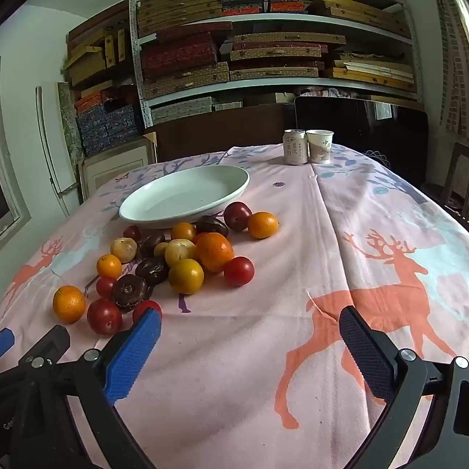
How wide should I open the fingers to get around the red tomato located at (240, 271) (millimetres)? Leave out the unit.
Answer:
32
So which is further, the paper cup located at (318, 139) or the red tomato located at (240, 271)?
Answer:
paper cup
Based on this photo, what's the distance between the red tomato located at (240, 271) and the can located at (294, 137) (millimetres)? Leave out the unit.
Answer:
424
